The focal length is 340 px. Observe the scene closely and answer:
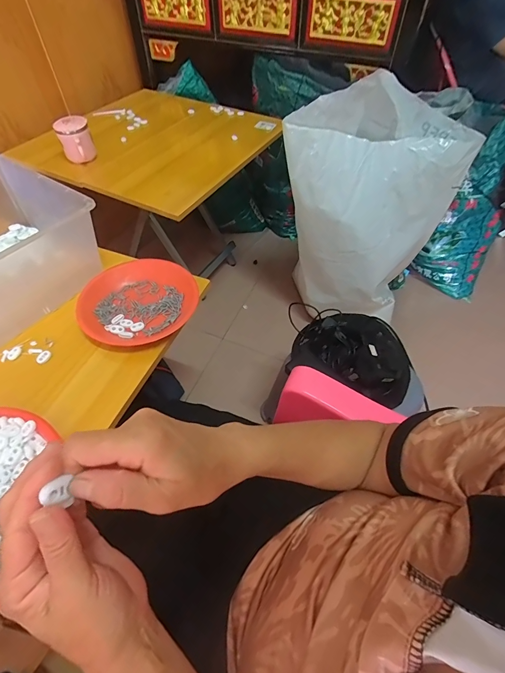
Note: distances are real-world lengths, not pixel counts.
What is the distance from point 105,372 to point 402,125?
81.2cm

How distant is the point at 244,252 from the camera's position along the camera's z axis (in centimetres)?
134.8

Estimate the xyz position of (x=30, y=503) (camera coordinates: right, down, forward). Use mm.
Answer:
(-129, 97, 196)

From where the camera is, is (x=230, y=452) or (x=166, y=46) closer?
(x=230, y=452)

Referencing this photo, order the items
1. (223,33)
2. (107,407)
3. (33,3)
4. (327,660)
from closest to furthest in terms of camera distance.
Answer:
(327,660), (107,407), (33,3), (223,33)

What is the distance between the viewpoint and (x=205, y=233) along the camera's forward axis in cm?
126.0

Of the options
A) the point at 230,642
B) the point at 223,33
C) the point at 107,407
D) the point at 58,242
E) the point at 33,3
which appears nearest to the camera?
the point at 230,642

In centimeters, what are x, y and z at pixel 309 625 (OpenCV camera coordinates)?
(4.5, 22.4, 26.1)

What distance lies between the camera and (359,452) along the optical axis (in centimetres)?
35.5

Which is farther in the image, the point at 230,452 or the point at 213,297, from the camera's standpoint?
the point at 213,297

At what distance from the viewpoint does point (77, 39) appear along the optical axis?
3.175 ft

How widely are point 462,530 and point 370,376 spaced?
0.470m

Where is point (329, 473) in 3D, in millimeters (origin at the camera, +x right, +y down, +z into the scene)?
(81, 144, 352)

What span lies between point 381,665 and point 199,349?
95.7 cm

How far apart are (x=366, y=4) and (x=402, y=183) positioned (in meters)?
0.484

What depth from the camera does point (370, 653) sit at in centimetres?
19.5

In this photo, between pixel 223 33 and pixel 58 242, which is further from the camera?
pixel 223 33

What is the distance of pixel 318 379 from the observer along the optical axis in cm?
49.8

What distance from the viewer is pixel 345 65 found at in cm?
97.1

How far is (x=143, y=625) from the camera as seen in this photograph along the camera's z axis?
0.759ft

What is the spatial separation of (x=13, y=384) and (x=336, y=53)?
1.151m

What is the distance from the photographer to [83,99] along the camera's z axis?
3.458 feet

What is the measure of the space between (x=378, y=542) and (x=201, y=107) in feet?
3.896
